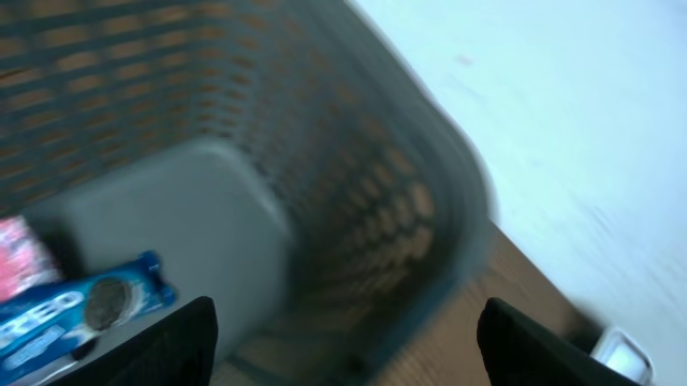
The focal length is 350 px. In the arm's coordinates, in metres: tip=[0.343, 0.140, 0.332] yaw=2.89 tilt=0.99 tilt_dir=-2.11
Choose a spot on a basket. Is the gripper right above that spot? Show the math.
Basket: pixel (228, 139)
Going straight down, the gripper lands at: (222, 353)
Error right in the picture ~ -0.034 m
Error up in the picture ~ 0.241 m
Picture right, in the arm's axes = (cos(yaw), sin(yaw)) = (cos(2.89), sin(2.89)) = (-0.969, 0.249)
Picture up, in the arm's axes = (-sin(yaw), cos(yaw)) = (-0.249, -0.969)
Move = error right * picture right + error up * picture up = -0.034 * (-0.969, 0.249) + 0.241 * (-0.249, -0.969) = (-0.027, -0.242) m
Target = tip + move = (0.343, 0.140) + (-0.027, -0.242) = (0.316, -0.102) m
Length of the move = sqrt((-0.027)**2 + (-0.242)**2) = 0.244 m
Lined up (within 0.02 m)? 0.244 >= 0.02, so no
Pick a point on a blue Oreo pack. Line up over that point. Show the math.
Blue Oreo pack: pixel (60, 312)
Going straight down, the gripper lands at: (222, 353)
Error right in the picture ~ -0.130 m
Error up in the picture ~ 0.023 m
Picture right, in the arm's axes = (cos(yaw), sin(yaw)) = (cos(2.89), sin(2.89)) = (-0.969, 0.249)
Picture up, in the arm's axes = (-sin(yaw), cos(yaw)) = (-0.249, -0.969)
Move = error right * picture right + error up * picture up = -0.130 * (-0.969, 0.249) + 0.023 * (-0.249, -0.969) = (0.120, -0.055) m
Target = tip + move = (0.343, 0.140) + (0.120, -0.055) = (0.463, 0.085) m
Length of the move = sqrt(0.120**2 + (-0.055)**2) = 0.132 m
Lined up to begin with (within 0.02 m)? 0.132 >= 0.02, so no
